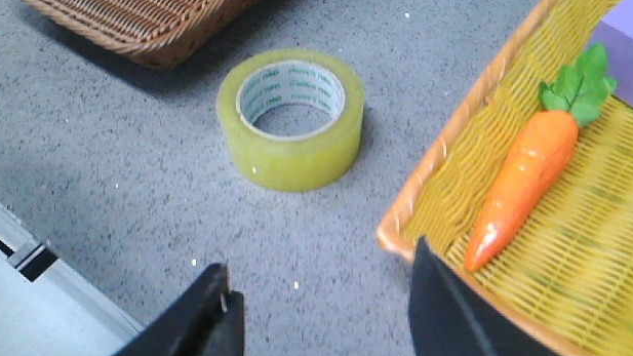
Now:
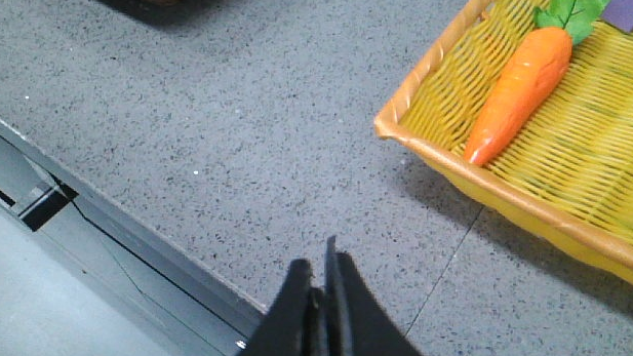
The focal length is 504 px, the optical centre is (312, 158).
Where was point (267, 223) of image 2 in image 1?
[266, 321]
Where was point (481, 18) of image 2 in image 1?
[485, 103]
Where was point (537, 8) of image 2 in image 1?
[542, 83]
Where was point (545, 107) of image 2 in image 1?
[550, 192]
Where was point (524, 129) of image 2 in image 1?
[529, 218]
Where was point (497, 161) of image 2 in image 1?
[501, 255]
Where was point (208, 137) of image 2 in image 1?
[207, 222]
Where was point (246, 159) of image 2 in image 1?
[245, 247]
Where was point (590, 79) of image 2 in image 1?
[596, 160]
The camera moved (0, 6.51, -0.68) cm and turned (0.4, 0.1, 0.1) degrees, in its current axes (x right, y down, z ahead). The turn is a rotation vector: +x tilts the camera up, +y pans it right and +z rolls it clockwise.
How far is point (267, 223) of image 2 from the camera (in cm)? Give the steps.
Same point in image 1: (266, 321)
Lens distortion: small
Corrected for the turn = (266, 321) rotated by (-0.4, -0.1, -0.1) degrees = (265, 325)
Parallax in y = 325 − 223 = 102 px
Pixels from centre = 325 − 158 = 167 px
Depth = (focal length × move down − pixels from centre × move ahead) ÷ parallax = (504 × 6.51 − 167 × (-0.68)) ÷ 102 = (3281.04 − (-113.56)) ÷ 102 = 3394.6 ÷ 102 = 33.3 cm
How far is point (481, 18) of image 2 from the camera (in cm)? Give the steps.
Same point in image 1: (485, 103)
Lens distortion: small
Corrected for the turn = (485, 103) rotated by (-0.4, -0.1, -0.1) degrees = (484, 106)
Parallax in y = 106 − 18 = 88 px
Pixels from centre = 106 − 158 = -52 px
Depth = (focal length × move down − pixels from centre × move ahead) ÷ parallax = (504 × 6.51 − (-52) × (-0.68)) ÷ 88 = (3281.04 − 35.36) ÷ 88 = 3245.68 ÷ 88 = 36.9 cm
